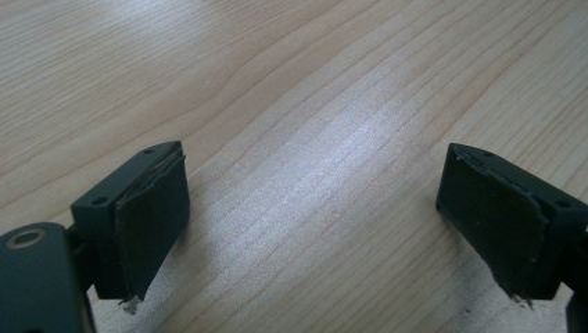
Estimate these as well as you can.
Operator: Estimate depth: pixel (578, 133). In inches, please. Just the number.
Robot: 4.7
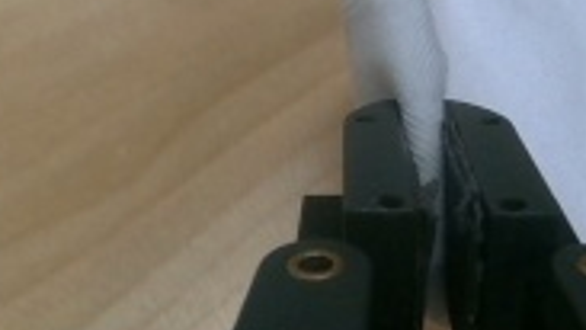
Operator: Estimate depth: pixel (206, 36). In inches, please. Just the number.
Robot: 6.8
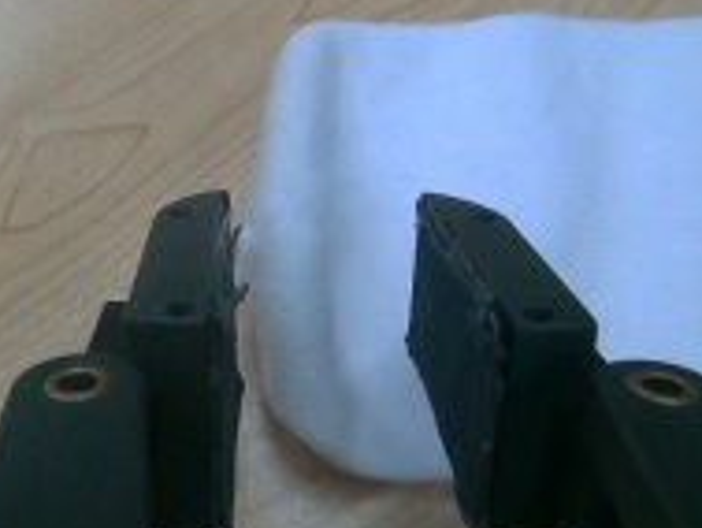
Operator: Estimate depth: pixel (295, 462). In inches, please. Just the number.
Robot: 4.7
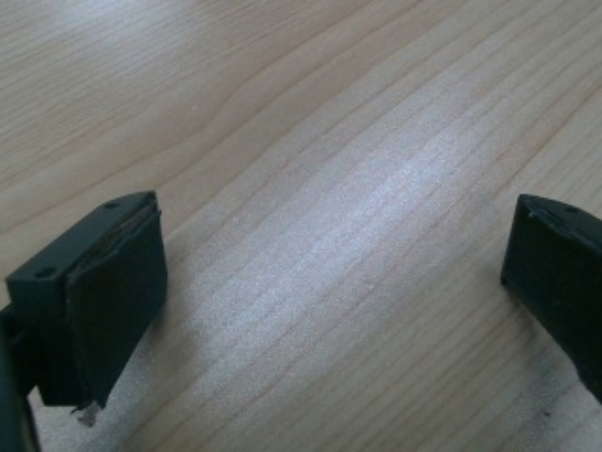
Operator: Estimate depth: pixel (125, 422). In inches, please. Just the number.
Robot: 3.6
